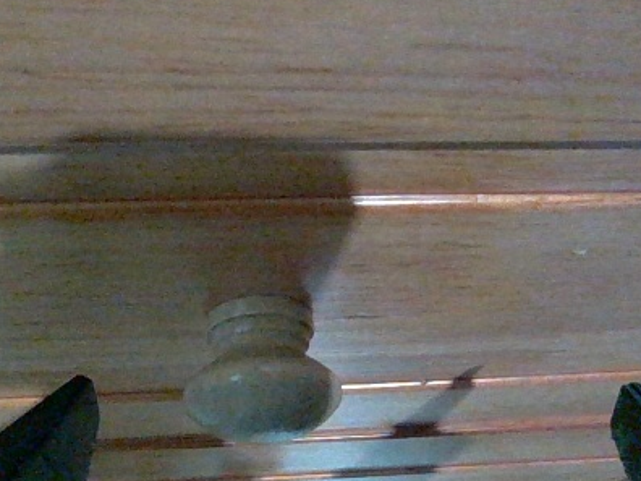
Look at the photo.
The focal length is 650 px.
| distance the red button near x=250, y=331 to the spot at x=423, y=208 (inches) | no red button in this image |
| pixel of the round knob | x=261, y=387 |
